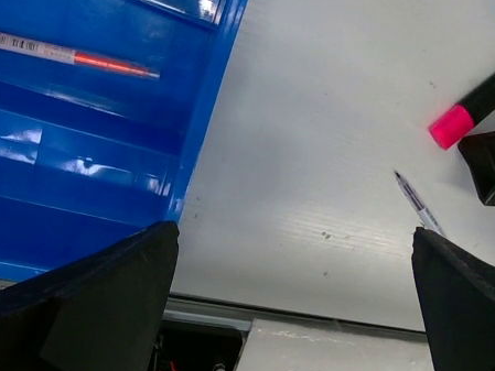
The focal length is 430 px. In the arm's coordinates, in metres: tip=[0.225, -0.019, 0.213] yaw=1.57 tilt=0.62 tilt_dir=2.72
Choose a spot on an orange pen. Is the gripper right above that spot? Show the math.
Orange pen: at (27, 46)
Spot straight below the gripper: (229, 127)
Gap right in the image ≈ -0.127 m
Gap up in the image ≈ 0.061 m
Image right, in the arm's axes = (cos(yaw), sin(yaw)) = (cos(1.57), sin(1.57)) = (0.001, 1.000)
Image up, in the arm's axes = (-sin(yaw), cos(yaw)) = (-1.000, 0.001)
Move = gap right · image right + gap up · image up = -0.127 · (0.001, 1.000) + 0.061 · (-1.000, 0.001) = (-0.061, -0.127) m
New position = tip + move = (0.225, -0.019) + (-0.061, -0.127) = (0.164, -0.146) m
Length of the move = √((-0.061)² + (-0.127)²) = 0.141 m
Lined up (within 0.02 m)? 0.141 ≥ 0.02, so no
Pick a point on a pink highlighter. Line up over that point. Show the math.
Pink highlighter: at (472, 109)
Spot straight below the gripper: (229, 127)
Gap right in the image ≈ 0.203 m
Gap up in the image ≈ 0.009 m
Image right, in the arm's axes = (cos(yaw), sin(yaw)) = (cos(1.57), sin(1.57)) = (0.001, 1.000)
Image up, in the arm's axes = (-sin(yaw), cos(yaw)) = (-1.000, 0.001)
Move = gap right · image right + gap up · image up = 0.203 · (0.001, 1.000) + 0.009 · (-1.000, 0.001) = (-0.009, 0.203) m
New position = tip + move = (0.225, -0.019) + (-0.009, 0.203) = (0.216, 0.184) m
Length of the move = √((-0.009)² + 0.203²) = 0.203 m
Lined up to begin with (within 0.02 m)? 0.203 ≥ 0.02, so no
